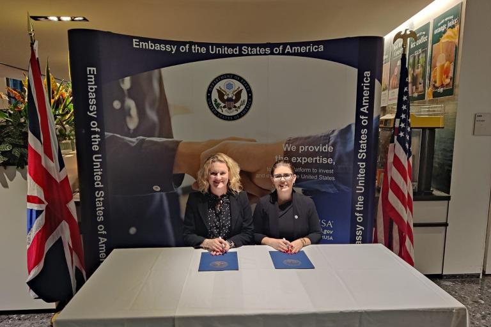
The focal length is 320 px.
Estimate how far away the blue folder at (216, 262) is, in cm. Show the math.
Endpoints: (199, 261), (238, 260)
Real size ≈ 23.9 cm
Apparent size = √((238 - 199)² + (261 - 260)²) = 39 px
Distance = focal length × real size / apparent size = 320 × 23.9 / 39 = 196.1 cm
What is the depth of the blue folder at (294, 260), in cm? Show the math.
Endpoints: (269, 251), (314, 268)
Real size ≈ 30.4 cm
Apparent size = √((314 - 269)² + (268 - 251)²) = 48 px
Distance = focal length × real size / apparent size = 320 × 30.4 / 48 = 202.7 cm
